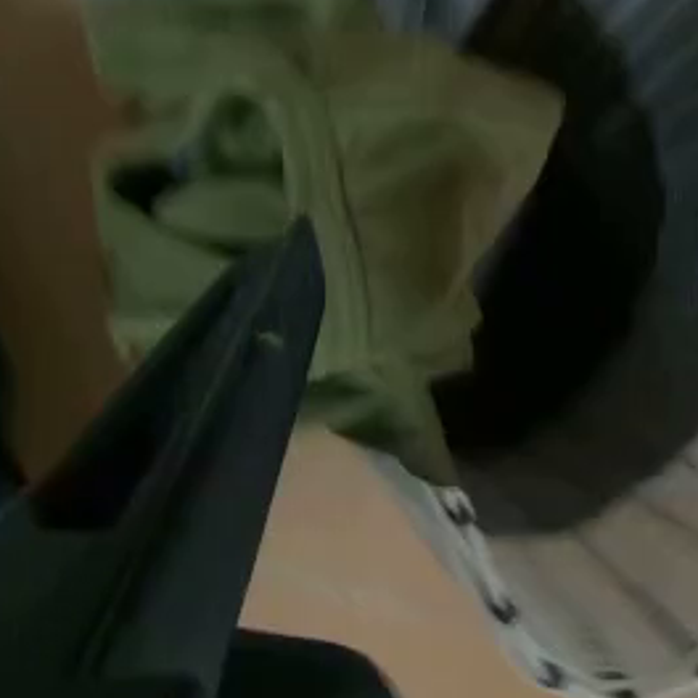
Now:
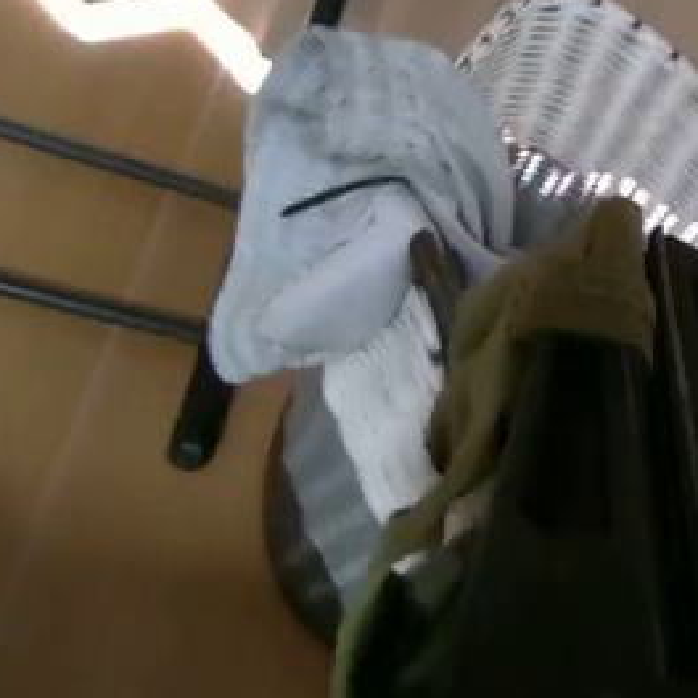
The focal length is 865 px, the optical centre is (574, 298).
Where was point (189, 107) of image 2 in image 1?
out of view
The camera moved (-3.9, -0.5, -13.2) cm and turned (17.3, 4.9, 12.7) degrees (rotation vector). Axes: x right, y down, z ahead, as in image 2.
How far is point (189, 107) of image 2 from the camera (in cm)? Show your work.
Same point in image 1: out of view, so can't triangulate
Depth ≈ 86.1 cm
